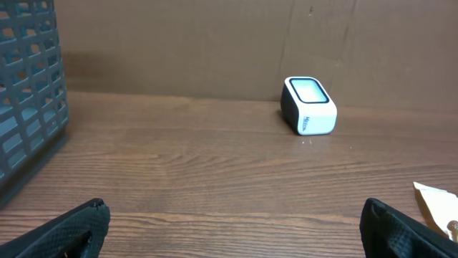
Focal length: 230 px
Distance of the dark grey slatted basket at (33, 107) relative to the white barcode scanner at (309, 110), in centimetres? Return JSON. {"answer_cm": 45.3}
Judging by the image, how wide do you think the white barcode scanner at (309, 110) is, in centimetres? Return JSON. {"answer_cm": 11.6}
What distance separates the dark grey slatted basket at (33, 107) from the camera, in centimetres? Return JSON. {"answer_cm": 30.6}
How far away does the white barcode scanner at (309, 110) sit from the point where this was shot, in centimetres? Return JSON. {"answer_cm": 47.1}
